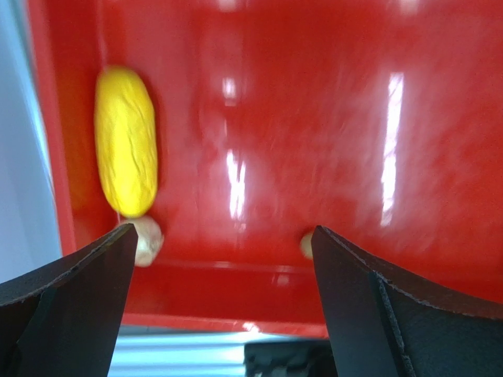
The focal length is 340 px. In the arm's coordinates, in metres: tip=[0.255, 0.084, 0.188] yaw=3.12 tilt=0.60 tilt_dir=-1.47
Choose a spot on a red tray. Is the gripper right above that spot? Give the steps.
Red tray: pixel (355, 113)
Going straight down, the gripper lands at: (241, 159)
Offset right in the picture ~ 0.100 m
Offset up in the picture ~ 0.044 m
Picture right, in the arm's axes = (cos(yaw), sin(yaw)) = (cos(3.12), sin(3.12)) = (-1.000, 0.022)
Picture up, in the arm's axes = (-sin(yaw), cos(yaw)) = (-0.022, -1.000)
Move = offset right * picture right + offset up * picture up = 0.100 * (-1.000, 0.022) + 0.044 * (-0.022, -1.000) = (-0.101, -0.042) m
Target = tip + move = (0.255, 0.084) + (-0.101, -0.042) = (0.154, 0.042) m
Length of the move = sqrt((-0.101)**2 + (-0.042)**2) = 0.109 m
Lined up (within 0.02 m)? 0.109 >= 0.02, so no
